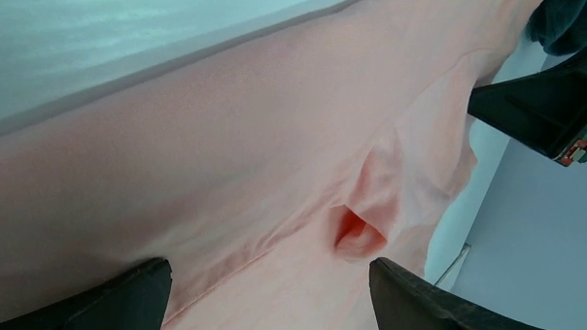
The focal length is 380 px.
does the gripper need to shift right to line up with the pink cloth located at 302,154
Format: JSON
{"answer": true}
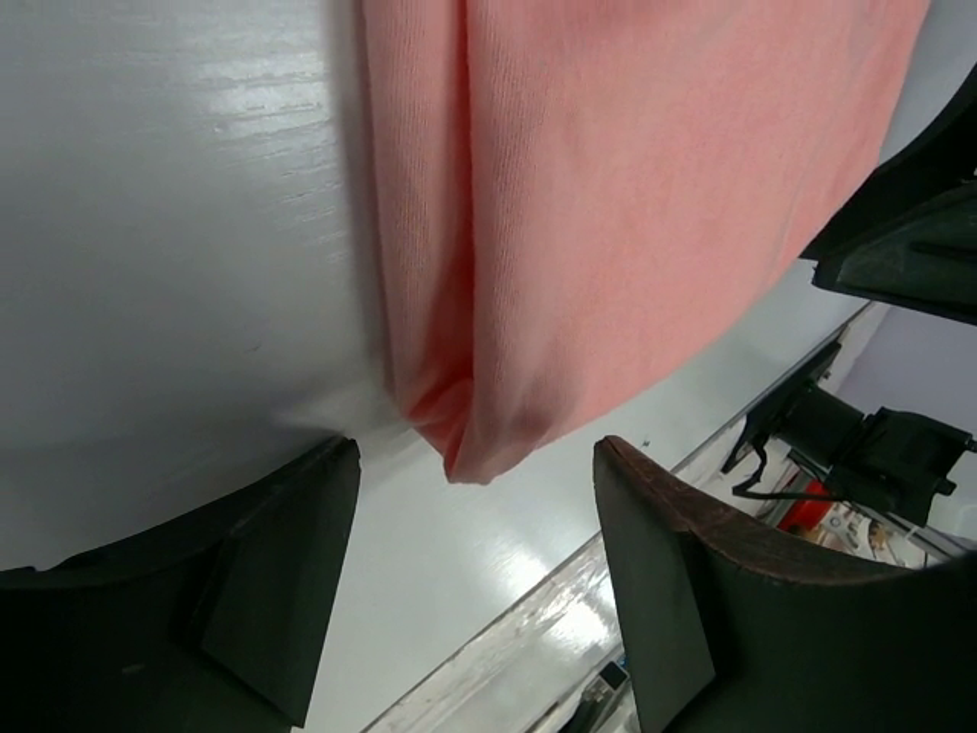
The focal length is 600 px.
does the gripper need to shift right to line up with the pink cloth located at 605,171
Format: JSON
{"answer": true}
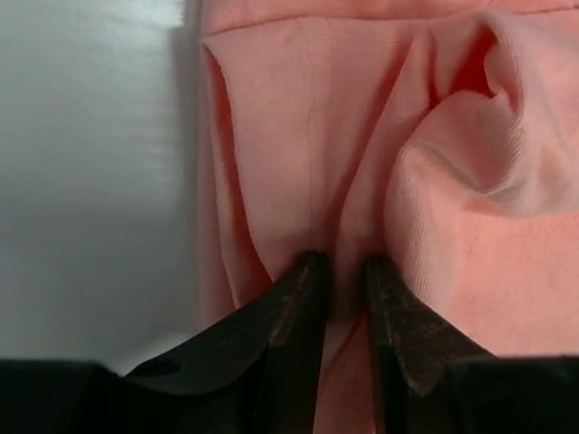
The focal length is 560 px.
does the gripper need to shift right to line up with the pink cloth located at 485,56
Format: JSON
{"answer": true}
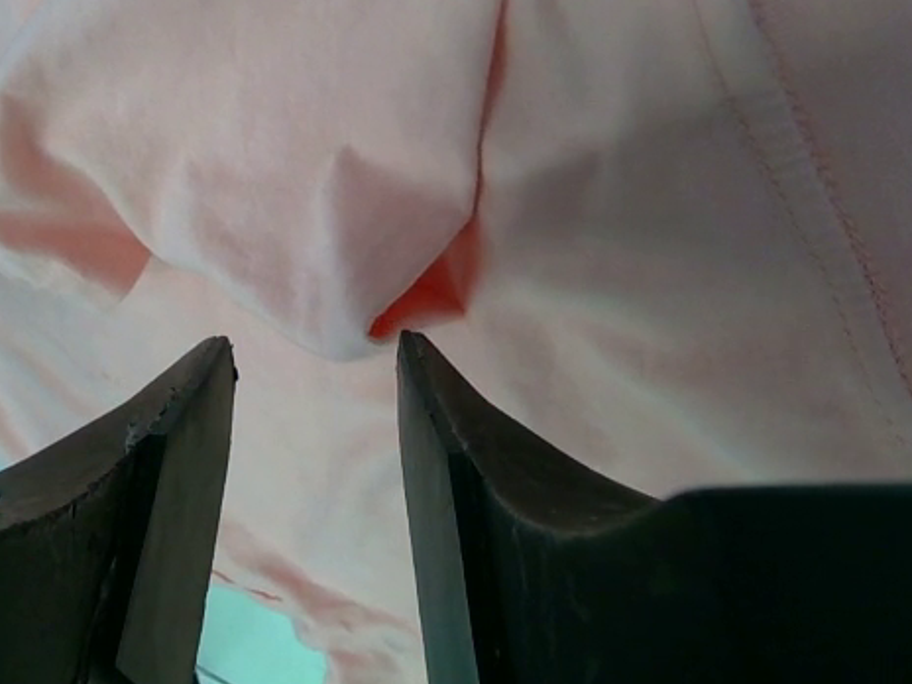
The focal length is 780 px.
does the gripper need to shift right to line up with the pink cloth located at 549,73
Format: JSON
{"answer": true}
